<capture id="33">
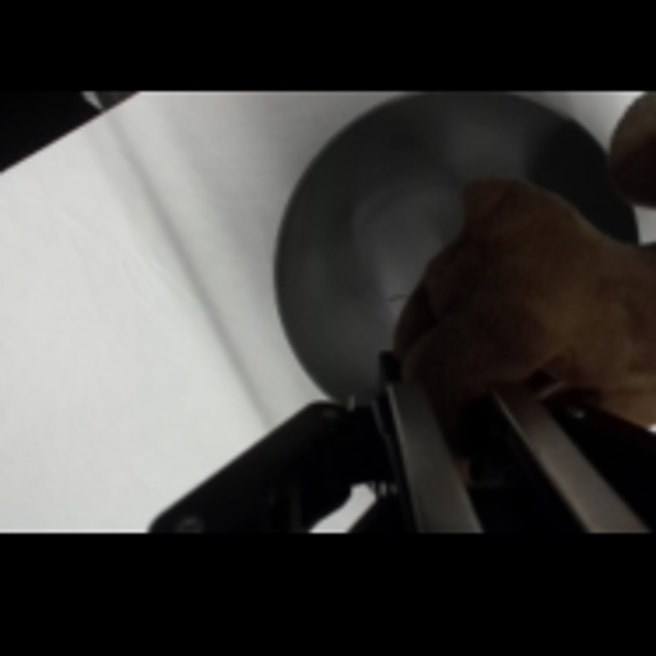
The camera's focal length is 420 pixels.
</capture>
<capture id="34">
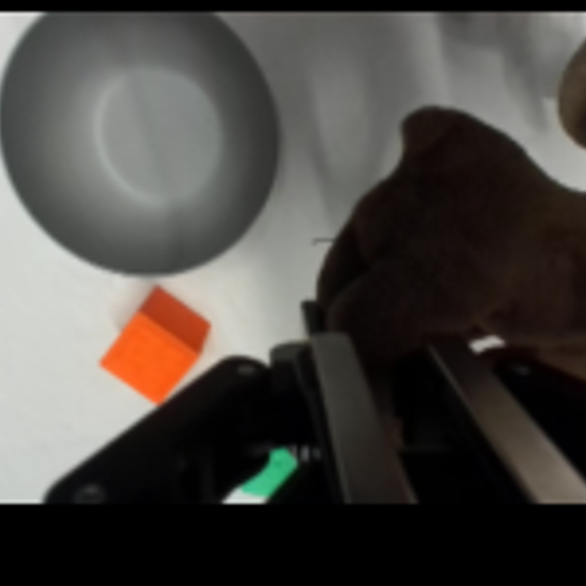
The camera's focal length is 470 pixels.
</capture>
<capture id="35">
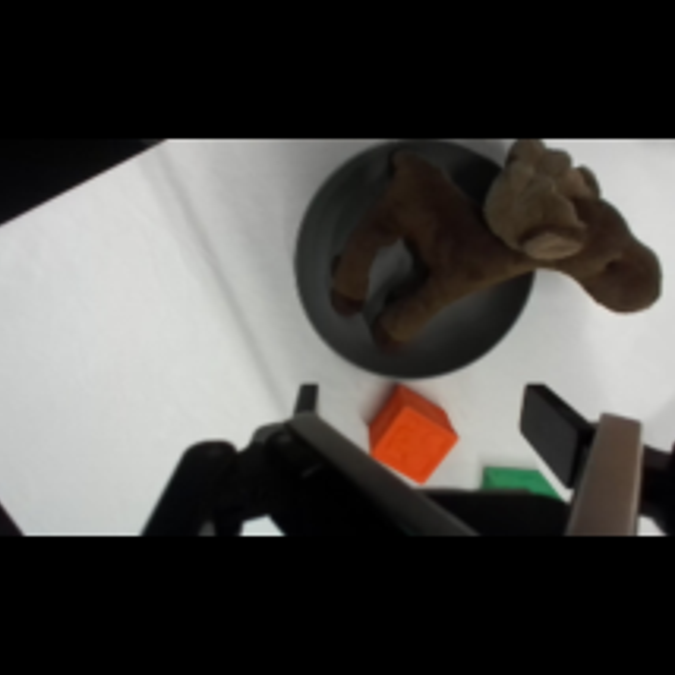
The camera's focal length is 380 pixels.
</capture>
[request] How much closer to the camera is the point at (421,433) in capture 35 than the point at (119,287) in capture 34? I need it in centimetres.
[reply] 5.8 cm
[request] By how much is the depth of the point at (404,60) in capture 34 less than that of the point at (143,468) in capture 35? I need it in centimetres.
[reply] 7.4 cm
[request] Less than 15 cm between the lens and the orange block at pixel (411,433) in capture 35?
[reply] no
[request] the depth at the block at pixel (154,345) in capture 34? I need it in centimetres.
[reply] 33.8 cm
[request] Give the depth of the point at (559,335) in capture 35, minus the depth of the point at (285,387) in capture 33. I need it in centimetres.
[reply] 5.1 cm
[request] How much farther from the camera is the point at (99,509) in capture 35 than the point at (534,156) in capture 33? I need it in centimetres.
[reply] 19.4 cm
